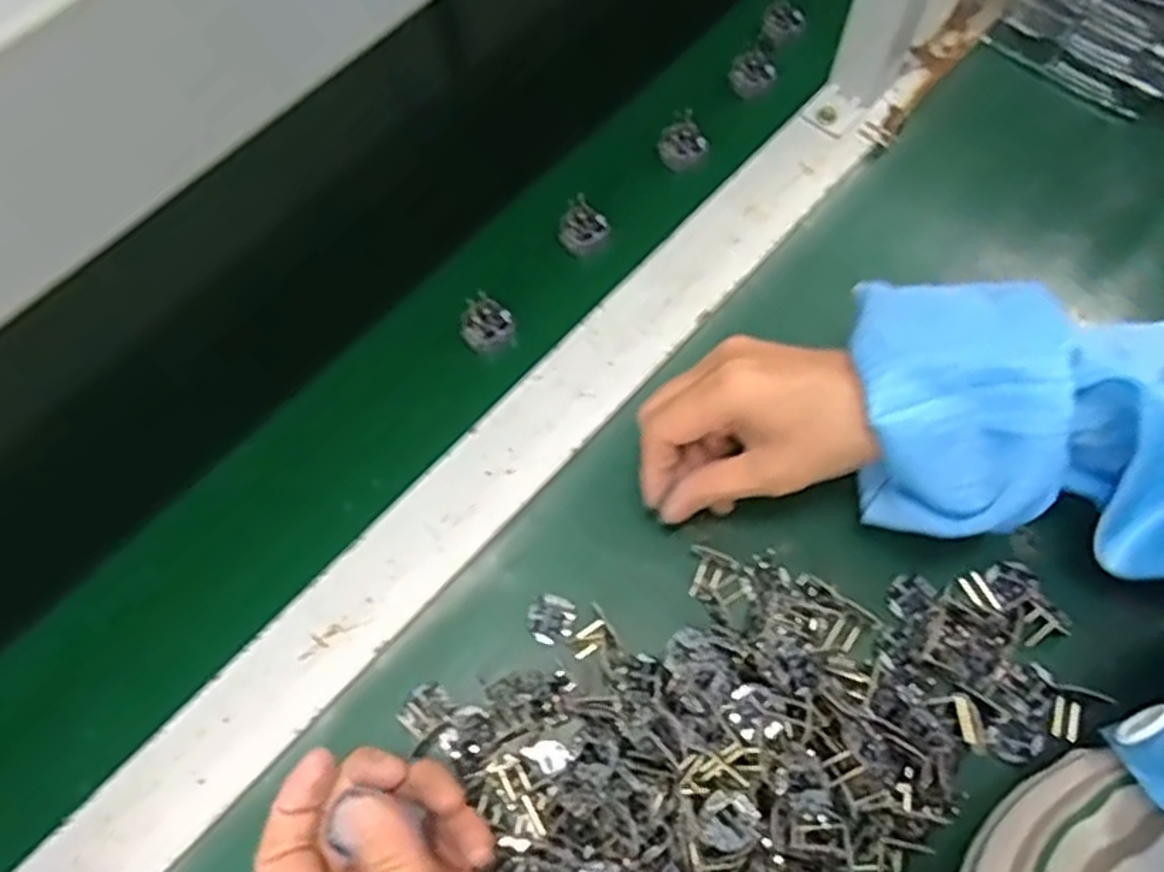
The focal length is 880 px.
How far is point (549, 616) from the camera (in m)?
0.429
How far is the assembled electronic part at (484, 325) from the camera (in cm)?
49.8
